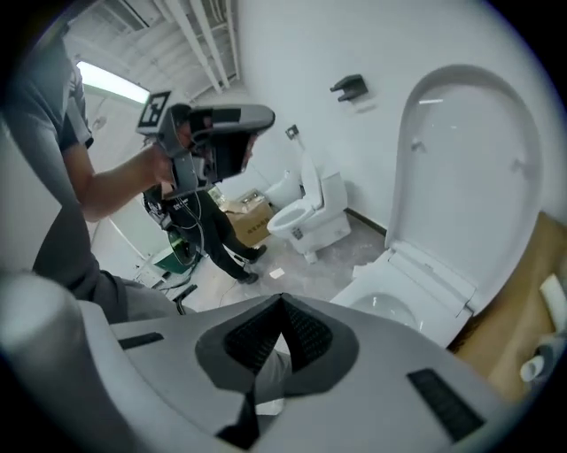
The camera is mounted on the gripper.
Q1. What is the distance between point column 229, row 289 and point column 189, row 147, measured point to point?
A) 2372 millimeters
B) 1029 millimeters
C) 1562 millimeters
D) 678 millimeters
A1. C) 1562 millimeters

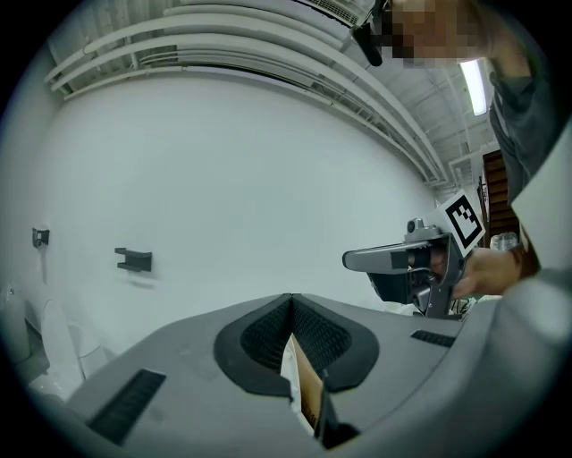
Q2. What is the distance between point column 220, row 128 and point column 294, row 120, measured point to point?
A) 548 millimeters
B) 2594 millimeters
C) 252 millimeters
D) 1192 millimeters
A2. A) 548 millimeters

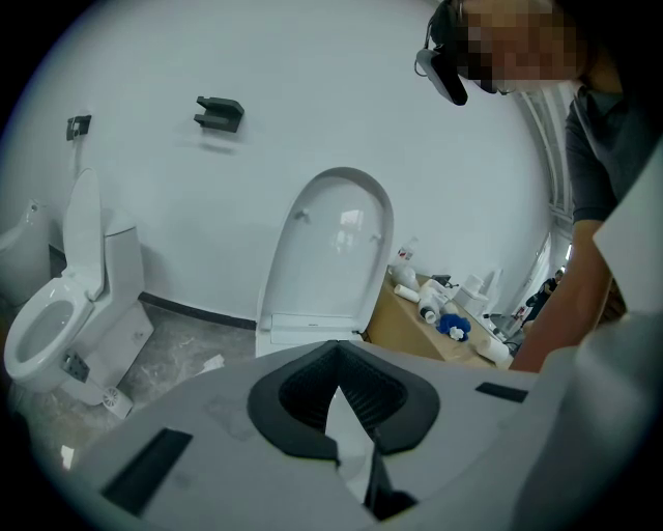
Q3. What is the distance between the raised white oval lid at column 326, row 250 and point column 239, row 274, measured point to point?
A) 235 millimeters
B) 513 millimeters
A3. B) 513 millimeters

